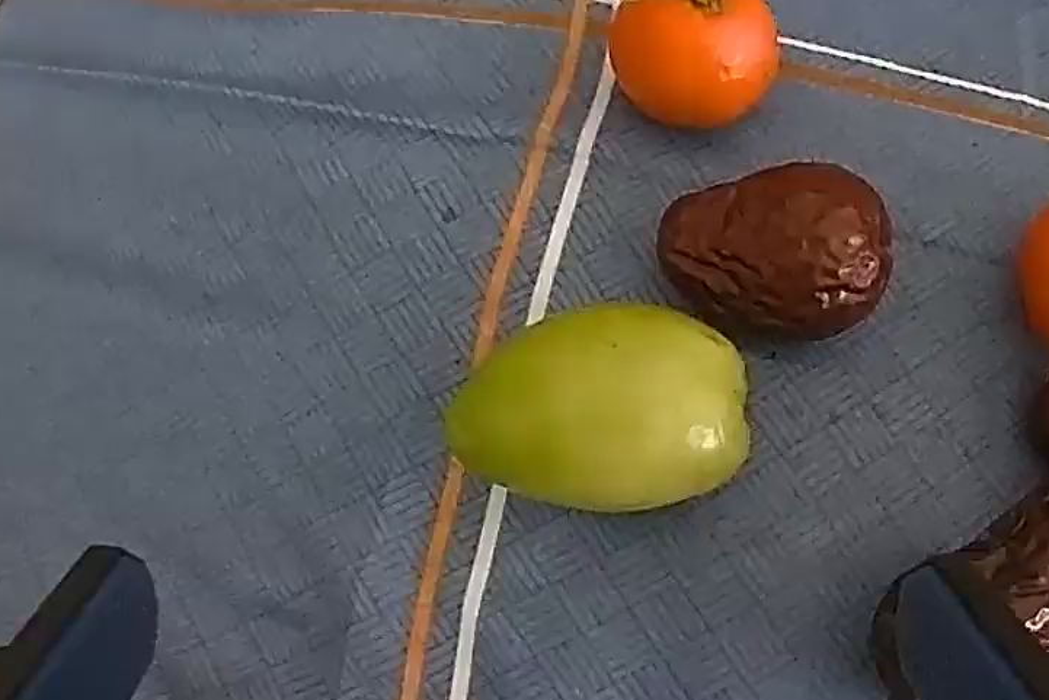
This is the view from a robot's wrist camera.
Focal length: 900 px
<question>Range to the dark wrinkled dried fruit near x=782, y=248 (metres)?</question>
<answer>0.157 metres</answer>
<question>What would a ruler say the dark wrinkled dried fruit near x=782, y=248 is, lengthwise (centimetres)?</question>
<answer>4.4 centimetres</answer>
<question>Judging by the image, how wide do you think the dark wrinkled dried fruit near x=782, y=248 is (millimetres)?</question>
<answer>31 millimetres</answer>
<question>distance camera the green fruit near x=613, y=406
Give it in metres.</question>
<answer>0.146 metres</answer>
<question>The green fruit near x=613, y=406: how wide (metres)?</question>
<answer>0.035 metres</answer>
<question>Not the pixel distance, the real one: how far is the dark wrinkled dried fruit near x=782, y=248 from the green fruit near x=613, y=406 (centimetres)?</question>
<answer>4.3 centimetres</answer>
